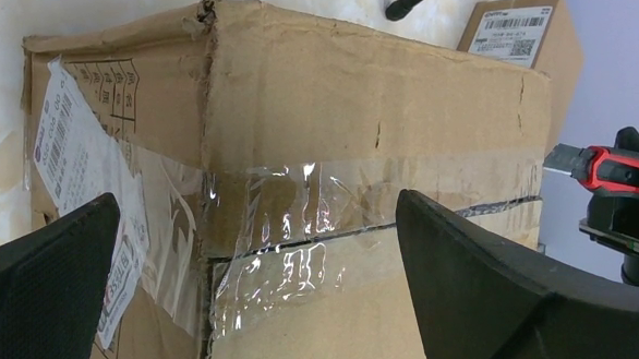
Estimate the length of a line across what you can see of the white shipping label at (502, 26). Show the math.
Real size: about 7.5 cm
Edge pixels: (481, 21), (542, 37)
Size in the image = sqrt((542 - 481)^2 + (37 - 21)^2) = 63 px
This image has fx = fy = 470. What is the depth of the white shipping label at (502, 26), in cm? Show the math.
Distance from the camera = focal length * real size / size in the image = 470 * 7.5 / 63 = 56.0 cm
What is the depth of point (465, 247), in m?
0.10
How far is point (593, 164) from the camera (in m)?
0.29
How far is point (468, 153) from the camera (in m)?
0.22
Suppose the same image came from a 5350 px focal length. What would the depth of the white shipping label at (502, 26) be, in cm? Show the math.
Distance from the camera = focal length * real size / size in the image = 5350 * 7.5 / 63 = 636.9 cm
